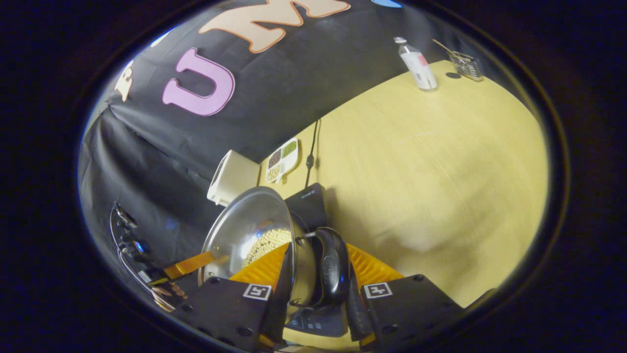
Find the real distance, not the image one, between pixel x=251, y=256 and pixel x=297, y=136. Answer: 48.6 cm
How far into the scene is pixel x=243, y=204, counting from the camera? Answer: 26.4 cm
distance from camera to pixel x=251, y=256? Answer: 24.1 cm
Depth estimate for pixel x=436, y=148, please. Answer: 21.0 cm
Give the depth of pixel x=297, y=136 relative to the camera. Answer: 57.4 cm
